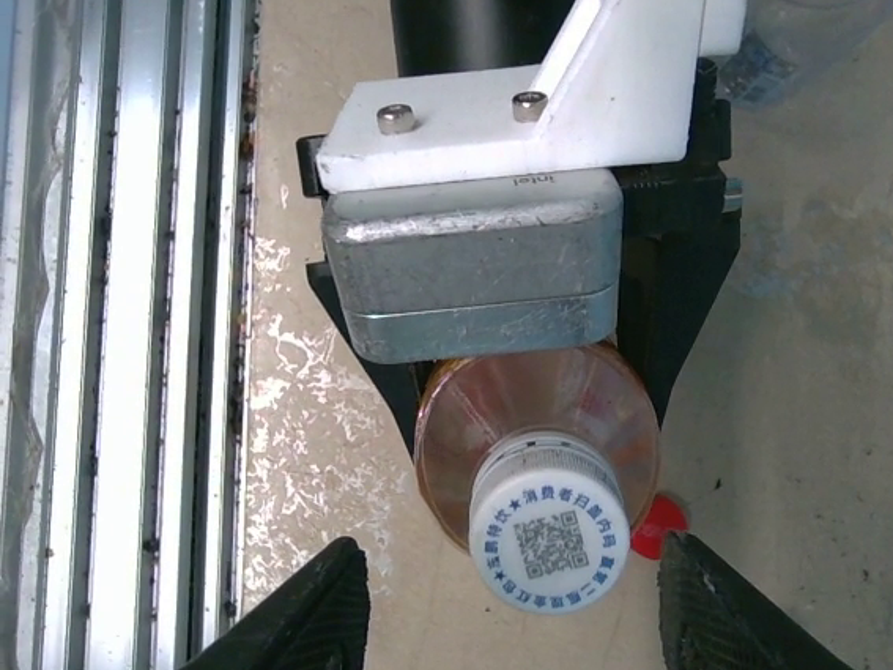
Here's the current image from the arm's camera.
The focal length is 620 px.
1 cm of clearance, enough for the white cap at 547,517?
nope
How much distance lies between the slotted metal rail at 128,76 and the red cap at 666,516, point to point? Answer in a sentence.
The Euclidean distance from the slotted metal rail at 128,76 to the red cap at 666,516 measures 33.8 cm.
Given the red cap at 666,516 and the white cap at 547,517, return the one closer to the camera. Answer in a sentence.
Comparing the red cap at 666,516 and the white cap at 547,517, the smaller distance from the camera belongs to the white cap.
